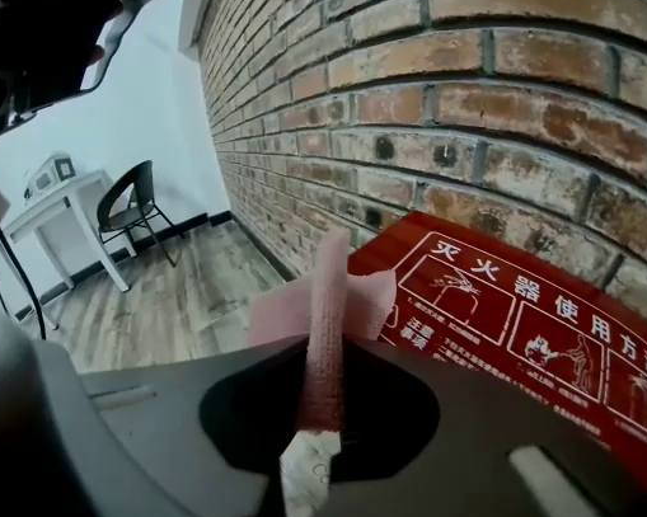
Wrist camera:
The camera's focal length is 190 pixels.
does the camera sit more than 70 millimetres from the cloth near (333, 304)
Yes
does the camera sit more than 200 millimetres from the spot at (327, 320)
No
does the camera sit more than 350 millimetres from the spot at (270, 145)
Yes
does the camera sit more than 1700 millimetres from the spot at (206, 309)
No
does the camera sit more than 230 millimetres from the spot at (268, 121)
Yes
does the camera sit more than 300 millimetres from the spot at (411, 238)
No
